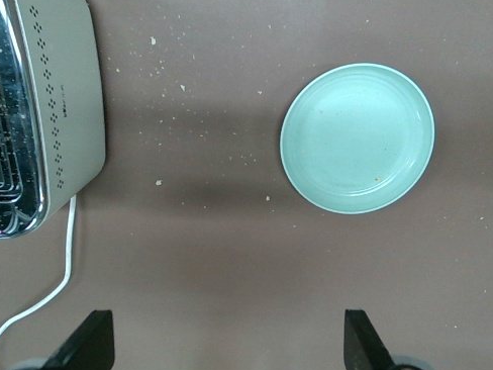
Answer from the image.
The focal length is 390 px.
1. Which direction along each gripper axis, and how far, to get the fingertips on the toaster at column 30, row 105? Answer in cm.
It's 17.8cm left, 10.2cm up and 17.2cm forward in the gripper's frame.
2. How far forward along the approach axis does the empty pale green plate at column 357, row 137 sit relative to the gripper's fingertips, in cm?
The empty pale green plate at column 357, row 137: 36.4cm.
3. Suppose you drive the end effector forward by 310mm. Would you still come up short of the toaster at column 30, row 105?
Nope
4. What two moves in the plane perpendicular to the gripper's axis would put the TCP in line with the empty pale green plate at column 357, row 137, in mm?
Shift 145mm right and 73mm up.
